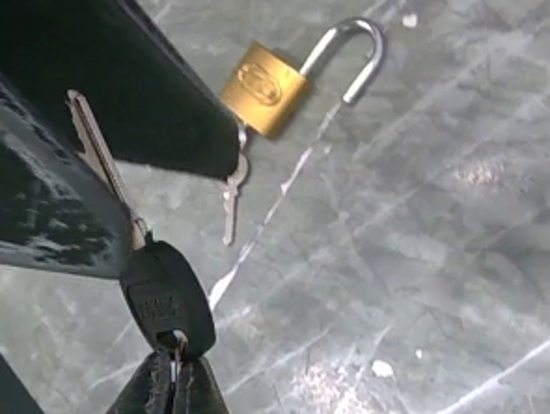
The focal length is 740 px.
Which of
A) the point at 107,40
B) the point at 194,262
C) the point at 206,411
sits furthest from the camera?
the point at 194,262

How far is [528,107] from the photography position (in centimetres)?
27.8

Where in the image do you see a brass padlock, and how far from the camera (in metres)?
(269, 86), 0.334 metres

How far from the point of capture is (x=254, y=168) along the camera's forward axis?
0.340m

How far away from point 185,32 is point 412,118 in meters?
0.145

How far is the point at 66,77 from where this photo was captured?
0.167m

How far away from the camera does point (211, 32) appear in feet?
1.245

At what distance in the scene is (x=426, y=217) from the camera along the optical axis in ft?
0.943

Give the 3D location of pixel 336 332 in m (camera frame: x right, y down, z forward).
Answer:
(0.024, 0.051, 0.294)

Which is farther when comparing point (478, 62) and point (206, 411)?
point (478, 62)

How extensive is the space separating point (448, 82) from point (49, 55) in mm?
178

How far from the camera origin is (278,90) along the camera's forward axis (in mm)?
330

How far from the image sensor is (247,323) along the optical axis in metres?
0.319

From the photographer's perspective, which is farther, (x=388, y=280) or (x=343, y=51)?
(x=343, y=51)

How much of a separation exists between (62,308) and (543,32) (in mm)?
265

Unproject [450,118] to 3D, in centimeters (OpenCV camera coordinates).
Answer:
(6.7, -3.3, 29.4)

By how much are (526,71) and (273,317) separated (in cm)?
13.6

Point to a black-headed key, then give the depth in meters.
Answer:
(163, 293), 0.131 meters

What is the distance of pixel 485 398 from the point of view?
0.256 metres
